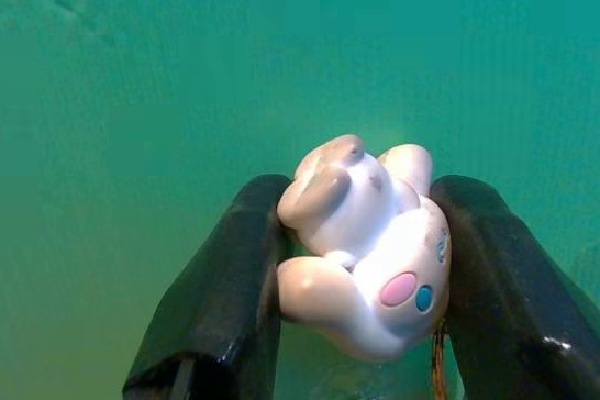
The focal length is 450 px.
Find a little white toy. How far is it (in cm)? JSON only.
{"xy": [359, 210], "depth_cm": 7.6}
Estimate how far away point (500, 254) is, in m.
0.067
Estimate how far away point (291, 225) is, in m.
0.080
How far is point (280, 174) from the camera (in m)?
0.103
